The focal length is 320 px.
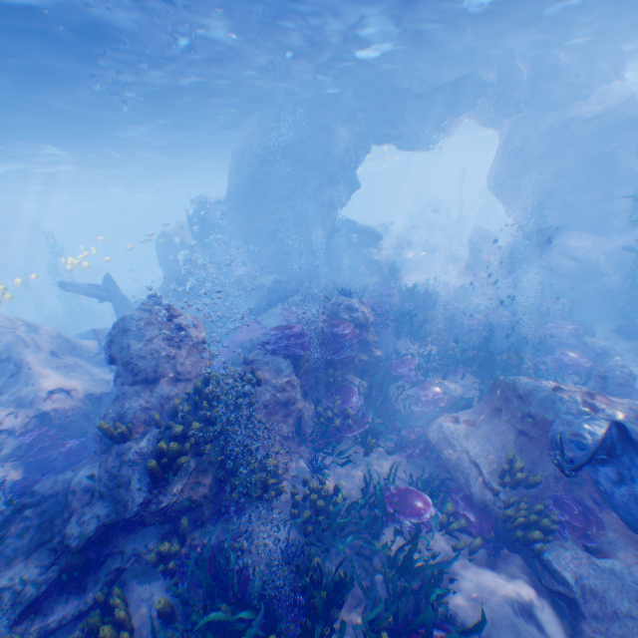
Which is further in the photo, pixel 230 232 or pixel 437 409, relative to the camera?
pixel 230 232

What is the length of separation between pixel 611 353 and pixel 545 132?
14077mm

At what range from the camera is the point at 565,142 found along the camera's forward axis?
1759 cm

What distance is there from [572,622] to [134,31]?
61.0 feet

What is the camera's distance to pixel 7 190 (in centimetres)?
3588

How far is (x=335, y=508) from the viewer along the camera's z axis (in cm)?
617

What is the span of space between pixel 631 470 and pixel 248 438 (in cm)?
689

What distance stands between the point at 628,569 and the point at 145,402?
8.80 meters

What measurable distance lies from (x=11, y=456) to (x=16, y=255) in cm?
4129

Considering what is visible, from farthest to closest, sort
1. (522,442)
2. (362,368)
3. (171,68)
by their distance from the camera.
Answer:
1. (171,68)
2. (362,368)
3. (522,442)

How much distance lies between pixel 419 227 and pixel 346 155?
35834 mm

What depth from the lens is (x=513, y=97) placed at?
1753 cm

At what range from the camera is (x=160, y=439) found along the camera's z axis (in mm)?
5895

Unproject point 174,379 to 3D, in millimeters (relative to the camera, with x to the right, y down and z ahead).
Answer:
(-3274, 1371, 7250)

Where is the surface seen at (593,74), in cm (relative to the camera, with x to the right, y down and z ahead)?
(1511, -1346, 1755)

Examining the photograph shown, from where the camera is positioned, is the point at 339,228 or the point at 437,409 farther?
the point at 339,228

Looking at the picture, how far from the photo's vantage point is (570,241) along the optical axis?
1752cm

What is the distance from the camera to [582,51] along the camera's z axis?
56.4 ft

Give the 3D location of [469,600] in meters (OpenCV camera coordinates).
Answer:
(2.43, 4.56, 5.16)

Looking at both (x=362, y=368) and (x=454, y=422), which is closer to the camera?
(x=454, y=422)

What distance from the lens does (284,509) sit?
6613 mm

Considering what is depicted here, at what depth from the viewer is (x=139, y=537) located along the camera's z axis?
5676mm

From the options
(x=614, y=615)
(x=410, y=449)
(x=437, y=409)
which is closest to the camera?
(x=614, y=615)
